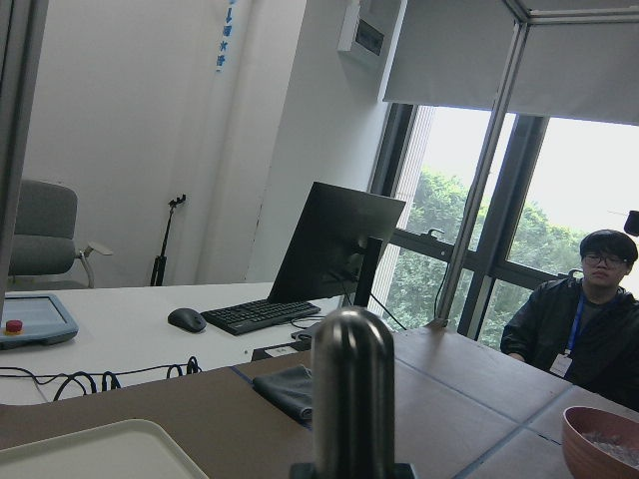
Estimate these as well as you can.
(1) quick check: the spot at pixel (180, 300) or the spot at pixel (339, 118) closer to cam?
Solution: The closer one is the spot at pixel (180, 300).
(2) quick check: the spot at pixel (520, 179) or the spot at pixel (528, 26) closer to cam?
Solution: The closer one is the spot at pixel (528, 26).
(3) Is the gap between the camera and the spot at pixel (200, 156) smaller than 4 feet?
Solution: no
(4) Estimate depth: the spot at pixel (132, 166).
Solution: Close to 8.4 feet.
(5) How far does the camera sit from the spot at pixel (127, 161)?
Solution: About 8.3 feet from the camera.
